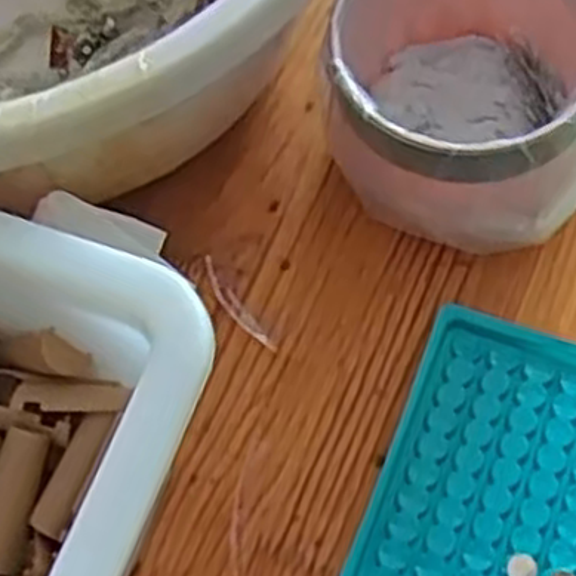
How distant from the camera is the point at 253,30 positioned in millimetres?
371

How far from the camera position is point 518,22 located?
1.528ft

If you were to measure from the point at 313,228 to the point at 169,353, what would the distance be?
158 mm

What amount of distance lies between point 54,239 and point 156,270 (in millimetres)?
37

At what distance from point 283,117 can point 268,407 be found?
14.5 cm

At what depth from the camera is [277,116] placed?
0.50m

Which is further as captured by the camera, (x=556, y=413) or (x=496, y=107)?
(x=496, y=107)

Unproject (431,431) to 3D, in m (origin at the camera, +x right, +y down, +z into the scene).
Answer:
(0.060, 0.059, 0.429)

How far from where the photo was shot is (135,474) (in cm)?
32.5

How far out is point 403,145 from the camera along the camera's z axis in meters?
0.40

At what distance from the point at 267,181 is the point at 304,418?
11.5cm

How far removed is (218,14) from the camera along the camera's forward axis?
362 millimetres

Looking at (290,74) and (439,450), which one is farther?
(290,74)

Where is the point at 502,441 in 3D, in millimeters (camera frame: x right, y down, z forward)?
(88, 63, 423)

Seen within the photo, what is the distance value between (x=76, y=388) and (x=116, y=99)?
104mm

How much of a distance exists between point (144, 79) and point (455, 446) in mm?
194

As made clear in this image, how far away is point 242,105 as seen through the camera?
47.5cm

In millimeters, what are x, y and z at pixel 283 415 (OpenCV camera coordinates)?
(-1, 54, 443)

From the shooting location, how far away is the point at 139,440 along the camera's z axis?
0.33 m

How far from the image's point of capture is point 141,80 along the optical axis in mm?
351
